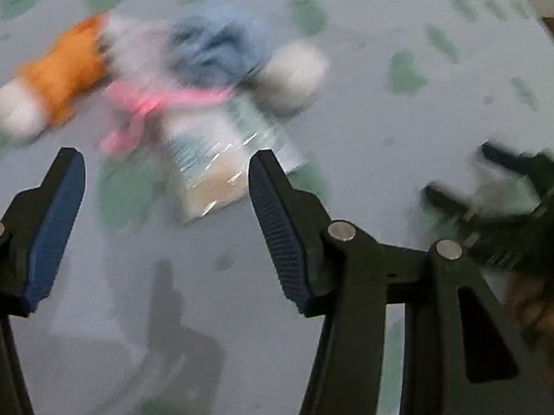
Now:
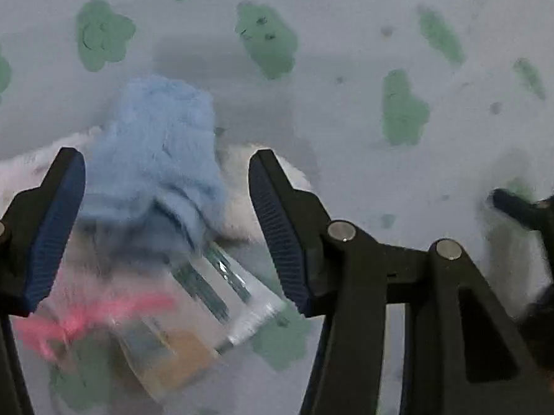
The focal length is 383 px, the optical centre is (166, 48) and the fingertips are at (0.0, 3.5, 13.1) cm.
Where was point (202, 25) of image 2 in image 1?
out of view
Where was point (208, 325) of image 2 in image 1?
[243, 149]
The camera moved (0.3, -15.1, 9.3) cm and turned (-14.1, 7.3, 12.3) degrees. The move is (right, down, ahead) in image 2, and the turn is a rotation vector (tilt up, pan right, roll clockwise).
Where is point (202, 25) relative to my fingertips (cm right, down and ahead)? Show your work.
Match in image 1: out of view, so can't triangulate
Depth ≈ 29.1 cm
Right of the camera = (x − centre x) × depth / focal length = (202 − 166) × 29.1 / 383 = 2.7 cm
Down from the camera = (y − centre y) × depth / focal length = (25 − 48) × 29.1 / 383 = -1.7 cm
Offset = (right, down, depth) − fingertips = (2.7, -1.7, 29.1) − (0.0, 3.5, 13.1) = (2.7, -5.2, 16.0) cm
Between the fingers? no
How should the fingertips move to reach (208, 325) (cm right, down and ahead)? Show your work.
Match in image 1: (243, 149)
Lens distortion: too large to triangulate
Depth ≈ 17.2 cm
Right of the camera ≈ 2.4 cm
Down from the camera ≈ 15.5 cm
Offset = (right, down, depth) − fingertips = (2.4, 15.5, 17.2) − (0.0, 3.5, 13.1) = (2.4, 12.0, 4.1) cm
Between the fingers? no
